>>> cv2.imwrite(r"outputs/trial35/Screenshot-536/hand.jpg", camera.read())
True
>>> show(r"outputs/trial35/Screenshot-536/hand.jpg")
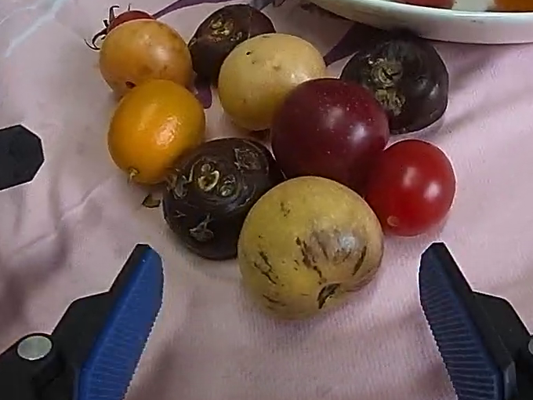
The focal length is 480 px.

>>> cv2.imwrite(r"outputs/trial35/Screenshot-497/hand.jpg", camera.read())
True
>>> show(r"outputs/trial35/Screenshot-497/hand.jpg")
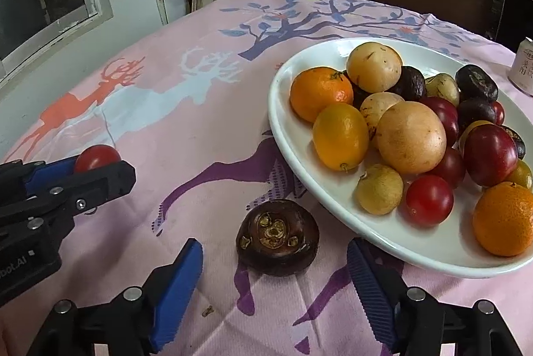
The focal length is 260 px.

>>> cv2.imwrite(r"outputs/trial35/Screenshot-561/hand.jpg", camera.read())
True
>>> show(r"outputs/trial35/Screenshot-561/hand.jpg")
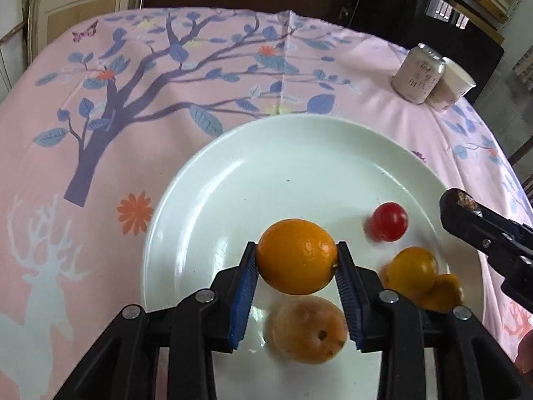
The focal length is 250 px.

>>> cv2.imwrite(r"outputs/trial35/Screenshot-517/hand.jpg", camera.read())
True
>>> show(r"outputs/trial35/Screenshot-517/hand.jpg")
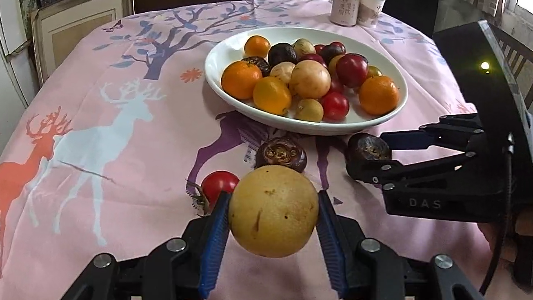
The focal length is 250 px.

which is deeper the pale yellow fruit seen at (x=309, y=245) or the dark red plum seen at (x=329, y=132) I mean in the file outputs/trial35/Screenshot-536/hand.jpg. dark red plum
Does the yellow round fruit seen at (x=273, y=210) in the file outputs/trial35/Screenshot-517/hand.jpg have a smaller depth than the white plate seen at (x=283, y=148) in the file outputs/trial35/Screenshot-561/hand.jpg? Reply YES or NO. YES
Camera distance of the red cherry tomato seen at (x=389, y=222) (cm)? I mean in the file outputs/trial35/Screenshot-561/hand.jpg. 17.5
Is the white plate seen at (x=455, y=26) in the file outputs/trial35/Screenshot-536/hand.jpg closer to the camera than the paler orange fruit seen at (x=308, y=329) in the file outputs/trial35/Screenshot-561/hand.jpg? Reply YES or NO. NO
